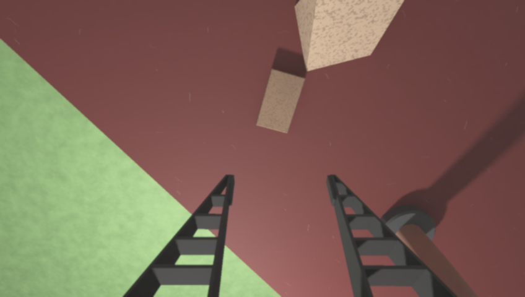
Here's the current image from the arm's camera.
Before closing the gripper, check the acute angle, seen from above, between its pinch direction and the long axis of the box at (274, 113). 74°
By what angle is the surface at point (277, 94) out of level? 0°
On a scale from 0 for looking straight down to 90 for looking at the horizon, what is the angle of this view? 21°
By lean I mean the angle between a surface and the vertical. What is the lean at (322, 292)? 90°
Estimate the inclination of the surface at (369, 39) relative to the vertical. 30°
